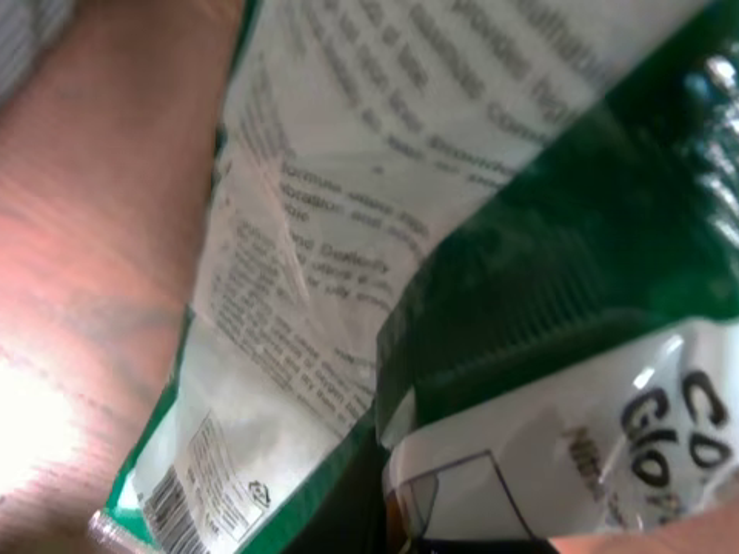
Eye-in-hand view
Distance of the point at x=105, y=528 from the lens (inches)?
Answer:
12.6 inches
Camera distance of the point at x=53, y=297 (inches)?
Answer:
12.4 inches
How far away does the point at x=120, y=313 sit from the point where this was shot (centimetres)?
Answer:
33.1 centimetres
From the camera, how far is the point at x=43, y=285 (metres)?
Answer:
0.313 metres
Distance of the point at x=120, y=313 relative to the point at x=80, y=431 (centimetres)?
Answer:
7.5 centimetres
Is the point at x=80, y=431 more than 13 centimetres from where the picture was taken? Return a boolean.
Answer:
true
